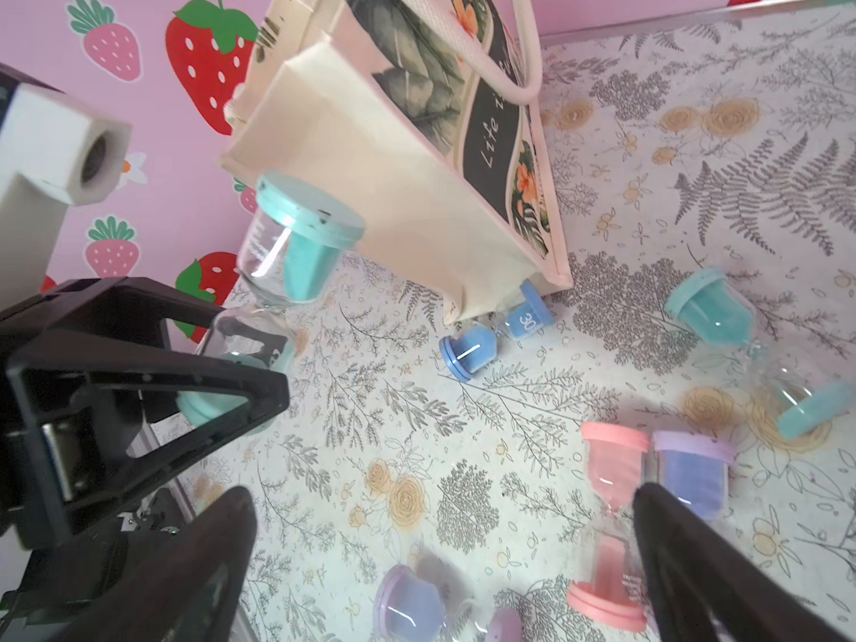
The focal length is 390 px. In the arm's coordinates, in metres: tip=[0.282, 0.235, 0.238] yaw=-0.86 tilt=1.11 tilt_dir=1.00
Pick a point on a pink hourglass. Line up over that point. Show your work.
Pink hourglass: at (606, 593)
Spot straight below the gripper: (602, 541)
Offset right in the picture ≈ 0.000 m
Offset up in the picture ≈ -0.024 m
Picture right, in the arm's axes = (cos(yaw), sin(yaw)) = (cos(-0.86), sin(-0.86)) = (0.652, -0.758)
Picture up, in the arm's axes = (-sin(yaw), cos(yaw)) = (0.758, 0.652)
Move = offset right × picture right + offset up × picture up = 0.000 × (0.652, -0.758) + (-0.024) × (0.758, 0.652) = (-0.018, -0.016) m
Goal = tip + move = (0.282, 0.235) + (-0.018, -0.016) = (0.264, 0.219) m
Length of the move = √((-0.018)² + (-0.016)²) = 0.024 m
Lined up before moving (within 0.02 m)? 0.024 ≥ 0.02, so no
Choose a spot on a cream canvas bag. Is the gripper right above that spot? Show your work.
Cream canvas bag: at (385, 103)
Spot straight below the gripper: (602, 541)
Offset right in the picture ≈ -0.035 m
Offset up in the picture ≈ 0.178 m
Picture right, in the arm's axes = (cos(yaw), sin(yaw)) = (cos(-0.86), sin(-0.86)) = (0.652, -0.758)
Picture up, in the arm's axes = (-sin(yaw), cos(yaw)) = (0.758, 0.652)
Move = offset right × picture right + offset up × picture up = -0.035 × (0.652, -0.758) + 0.178 × (0.758, 0.652) = (0.112, 0.143) m
Goal = tip + move = (0.282, 0.235) + (0.112, 0.143) = (0.394, 0.378) m
Length of the move = √(0.112² + 0.143²) = 0.182 m
Lined up (within 0.02 m)? 0.182 ≥ 0.02, so no
